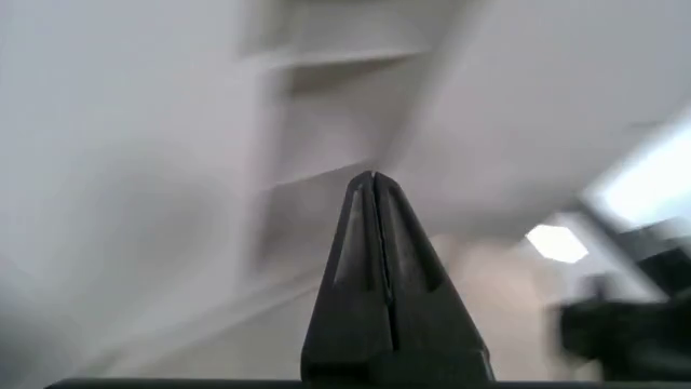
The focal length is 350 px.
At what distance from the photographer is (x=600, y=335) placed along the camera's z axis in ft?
0.904

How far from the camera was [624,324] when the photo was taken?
0.879ft

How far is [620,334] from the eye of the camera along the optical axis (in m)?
0.267

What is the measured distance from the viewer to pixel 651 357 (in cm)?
25.2

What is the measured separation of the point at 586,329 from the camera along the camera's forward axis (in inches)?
11.12

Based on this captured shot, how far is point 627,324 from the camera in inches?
10.51

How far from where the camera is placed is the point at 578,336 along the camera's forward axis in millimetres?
287
